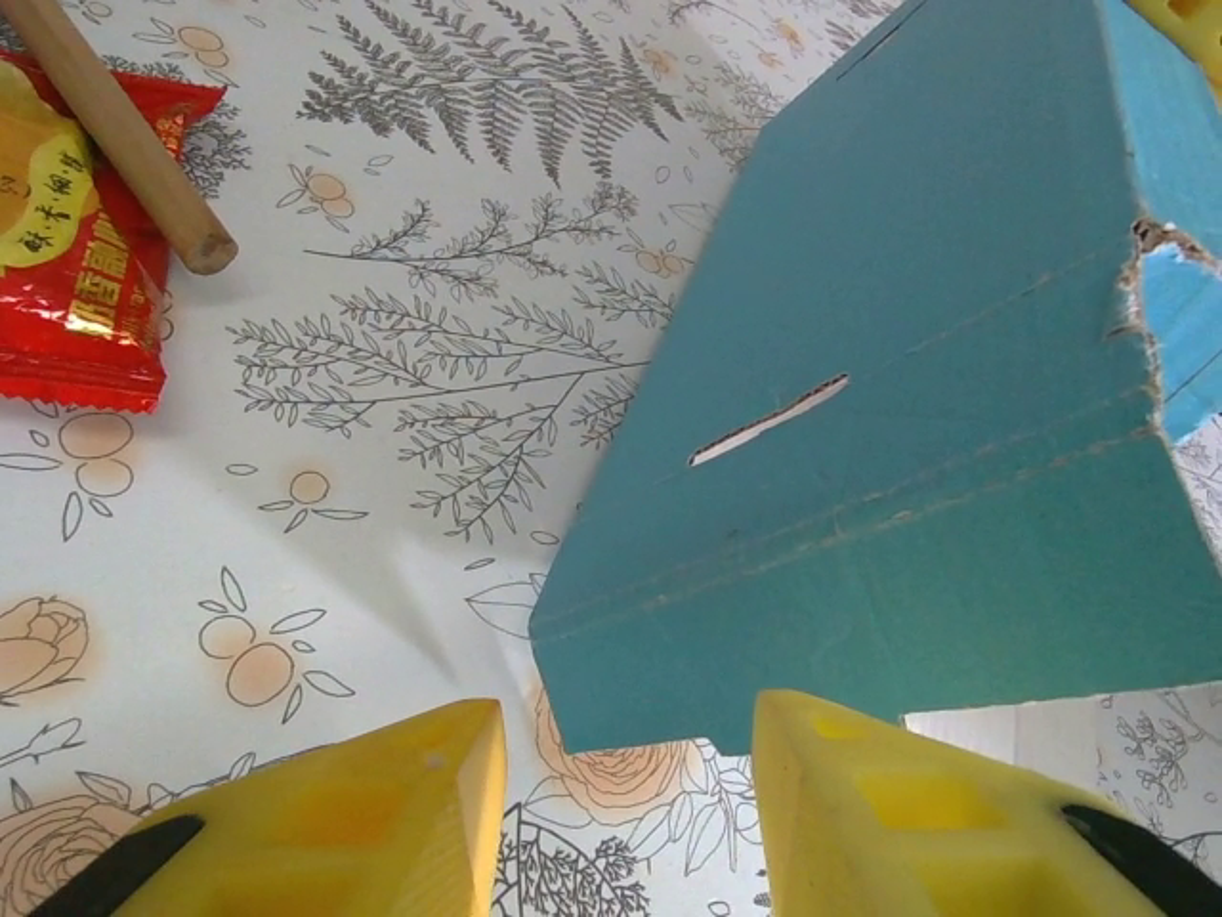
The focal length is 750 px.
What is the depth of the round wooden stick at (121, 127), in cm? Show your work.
Real span: about 1.1 cm
Endpoints: (98, 145), (140, 114)
Apparent span = sqrt((140 - 98)^2 + (145 - 114)^2) = 52 px
Distance from the camera = focal length * real span / apparent span = 750 * 1.1 / 52 = 15.9 cm
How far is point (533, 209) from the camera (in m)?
0.245
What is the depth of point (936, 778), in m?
0.070
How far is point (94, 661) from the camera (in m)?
0.136
